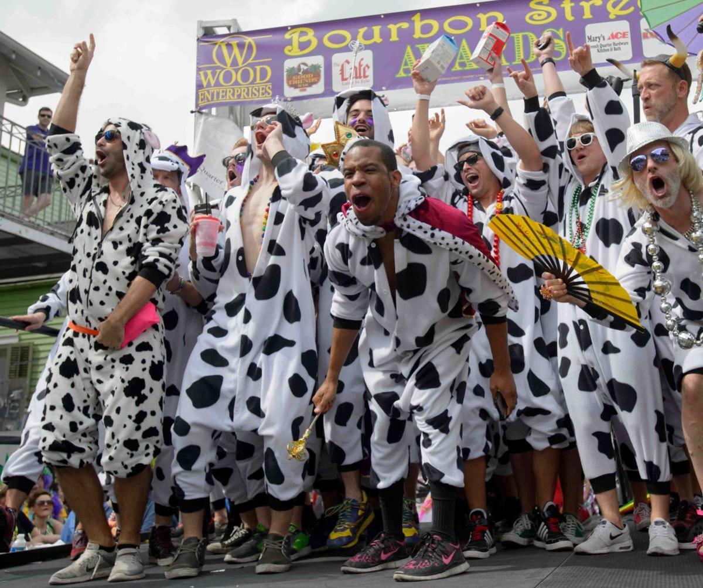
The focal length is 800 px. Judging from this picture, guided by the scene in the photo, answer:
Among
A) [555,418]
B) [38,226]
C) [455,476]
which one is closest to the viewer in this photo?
[455,476]

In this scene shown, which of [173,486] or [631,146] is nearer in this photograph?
[631,146]

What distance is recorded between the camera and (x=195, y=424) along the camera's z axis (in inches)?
148

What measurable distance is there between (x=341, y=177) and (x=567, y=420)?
5.60 feet

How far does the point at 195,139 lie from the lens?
8727mm

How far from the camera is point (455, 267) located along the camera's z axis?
3.34 metres

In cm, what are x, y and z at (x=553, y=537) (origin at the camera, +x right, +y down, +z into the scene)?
(92, 111, 361)

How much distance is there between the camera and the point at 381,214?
3281mm

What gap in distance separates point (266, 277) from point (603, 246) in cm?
164

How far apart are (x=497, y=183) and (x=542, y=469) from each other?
161cm

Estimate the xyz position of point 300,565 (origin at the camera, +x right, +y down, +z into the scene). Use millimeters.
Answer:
(-236, 1250, 3662)

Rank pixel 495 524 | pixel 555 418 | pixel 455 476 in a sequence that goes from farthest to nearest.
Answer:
pixel 495 524 → pixel 555 418 → pixel 455 476

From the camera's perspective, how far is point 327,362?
4148 millimetres

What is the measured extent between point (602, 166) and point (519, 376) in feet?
3.65

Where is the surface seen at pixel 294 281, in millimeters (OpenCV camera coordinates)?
(-286, -60, 3977)

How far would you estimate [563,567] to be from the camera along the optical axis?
9.93 ft

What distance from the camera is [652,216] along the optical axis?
334 centimetres

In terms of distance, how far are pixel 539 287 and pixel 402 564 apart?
165cm

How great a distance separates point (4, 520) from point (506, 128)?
10.8 feet

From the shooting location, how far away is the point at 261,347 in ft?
12.8

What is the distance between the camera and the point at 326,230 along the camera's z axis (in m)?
4.20

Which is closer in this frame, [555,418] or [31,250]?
[555,418]

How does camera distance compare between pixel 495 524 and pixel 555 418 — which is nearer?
pixel 555 418
